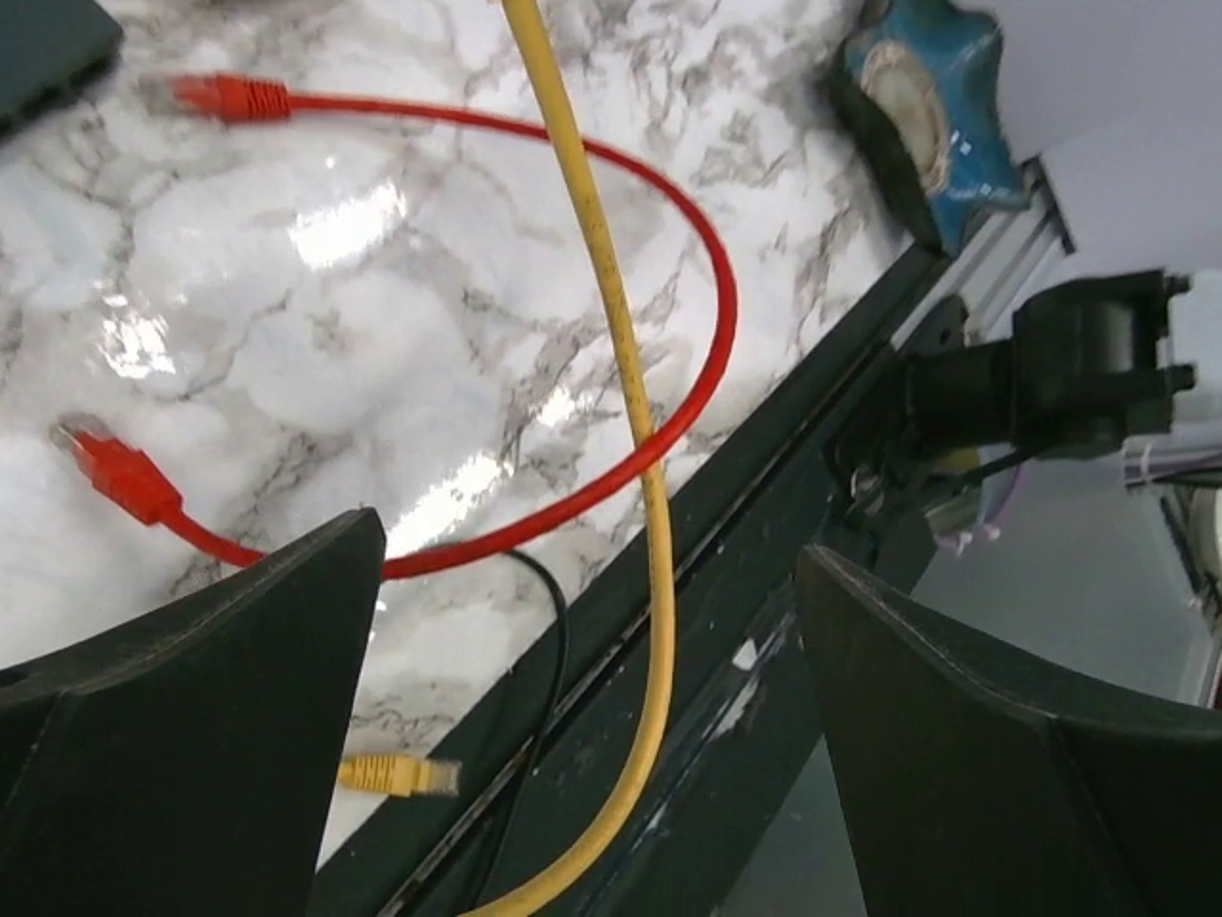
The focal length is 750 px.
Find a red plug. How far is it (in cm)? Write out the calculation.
Location: (121, 472)
Opposite edges: (56, 424), (178, 513)
Apparent size = sqrt((178 - 56)**2 + (513 - 424)**2) = 151 px
Actual size ~ 4.4 cm
Depth = focal length * actual size / apparent size = 750 * 4.4 / 151 = 21.9 cm
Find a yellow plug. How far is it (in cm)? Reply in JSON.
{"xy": [396, 774], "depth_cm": 25.2}
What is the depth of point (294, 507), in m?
0.25
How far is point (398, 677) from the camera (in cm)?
26.5
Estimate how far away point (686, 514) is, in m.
0.36
